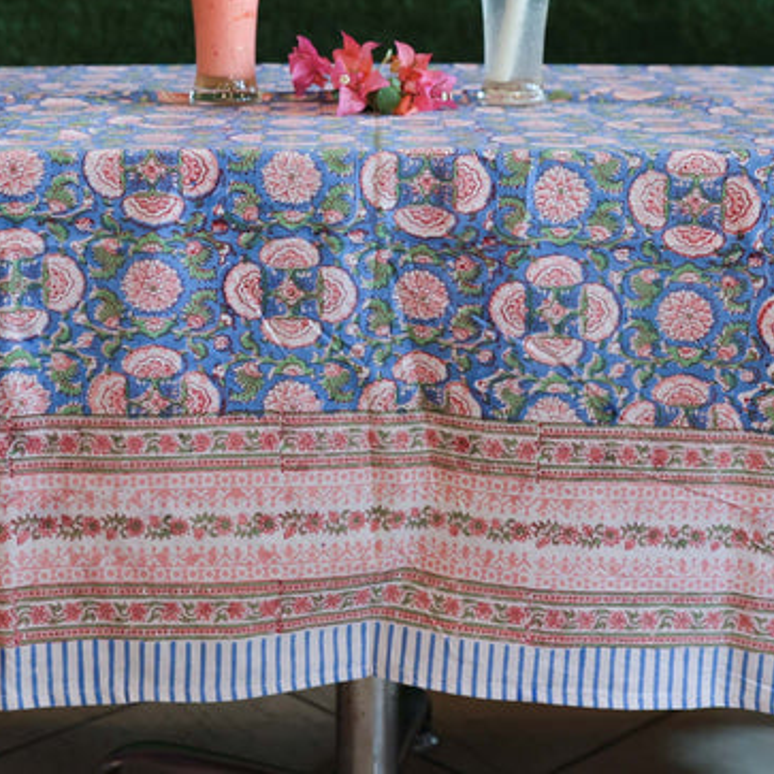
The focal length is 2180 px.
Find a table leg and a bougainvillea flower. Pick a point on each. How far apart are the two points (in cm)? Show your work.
Table leg: at (367, 726), depth ~ 179.0 cm
Bougainvillea flower: at (369, 79), depth ~ 174.6 cm
Gap in the image plane ~ 52.7 cm
Depth gap = 179.0 - 174.6 = 4.4 cm
Distance = sqrt(gap in the image plane**2 + depth gap**2) = sqrt(52.7**2 + 4.4**2) = 52.9 cm
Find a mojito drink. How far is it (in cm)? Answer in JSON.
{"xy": [514, 5], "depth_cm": 182.8}
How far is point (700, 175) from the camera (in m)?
1.586
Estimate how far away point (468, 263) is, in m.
1.612
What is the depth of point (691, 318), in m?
1.606
